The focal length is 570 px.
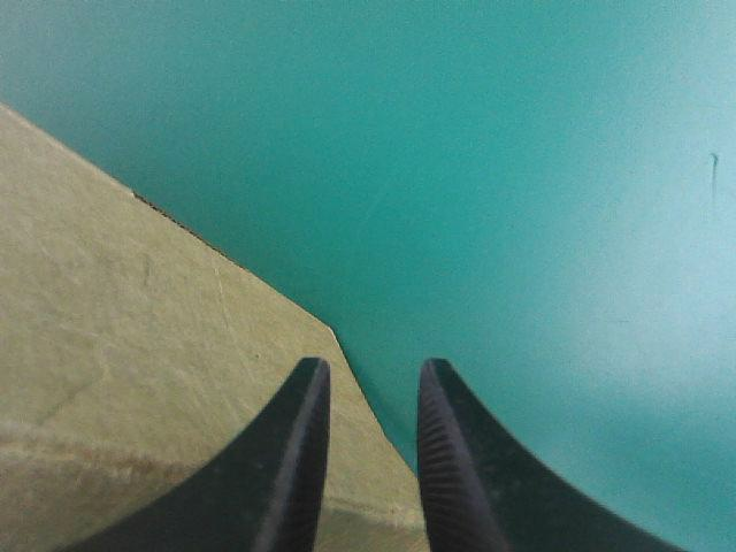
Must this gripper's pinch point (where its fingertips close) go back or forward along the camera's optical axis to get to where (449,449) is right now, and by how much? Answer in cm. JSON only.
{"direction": "back", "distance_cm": 3.5}

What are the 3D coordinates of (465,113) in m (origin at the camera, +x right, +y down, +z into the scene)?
(0.044, -0.061, 0.257)

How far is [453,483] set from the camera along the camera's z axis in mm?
82

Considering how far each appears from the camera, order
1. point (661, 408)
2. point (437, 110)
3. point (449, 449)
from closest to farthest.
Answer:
point (449, 449), point (661, 408), point (437, 110)

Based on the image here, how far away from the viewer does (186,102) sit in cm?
36.9

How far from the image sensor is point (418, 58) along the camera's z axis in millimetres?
278

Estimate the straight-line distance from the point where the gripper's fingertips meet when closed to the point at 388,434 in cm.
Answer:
12.8

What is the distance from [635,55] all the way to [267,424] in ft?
0.672

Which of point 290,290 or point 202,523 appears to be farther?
point 290,290

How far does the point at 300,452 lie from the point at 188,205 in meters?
0.285

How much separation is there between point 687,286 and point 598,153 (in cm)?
5.9

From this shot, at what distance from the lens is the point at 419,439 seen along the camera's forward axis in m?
0.113

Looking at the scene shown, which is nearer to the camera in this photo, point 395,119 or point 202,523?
point 202,523

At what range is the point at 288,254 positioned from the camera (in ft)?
0.967

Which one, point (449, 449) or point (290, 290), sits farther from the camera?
point (290, 290)

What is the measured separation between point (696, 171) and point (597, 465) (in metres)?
0.108

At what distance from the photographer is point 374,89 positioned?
288 mm

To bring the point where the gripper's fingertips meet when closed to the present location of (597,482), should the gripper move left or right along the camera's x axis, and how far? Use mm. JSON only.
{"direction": "right", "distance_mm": 78}

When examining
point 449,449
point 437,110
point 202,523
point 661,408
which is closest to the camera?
point 202,523

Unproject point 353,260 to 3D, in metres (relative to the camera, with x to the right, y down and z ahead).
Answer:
(-0.006, 0.005, 0.272)

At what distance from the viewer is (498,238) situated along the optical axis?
0.771ft

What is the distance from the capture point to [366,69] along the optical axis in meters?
0.294

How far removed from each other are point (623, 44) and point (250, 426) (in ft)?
0.689

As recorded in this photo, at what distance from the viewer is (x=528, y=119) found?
0.786 ft

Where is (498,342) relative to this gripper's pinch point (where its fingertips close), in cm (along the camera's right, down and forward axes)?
(5.1, 0.5, 10.3)

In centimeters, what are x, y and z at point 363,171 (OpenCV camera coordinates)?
(-0.1, -3.8, 28.0)

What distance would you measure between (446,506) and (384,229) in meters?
0.184
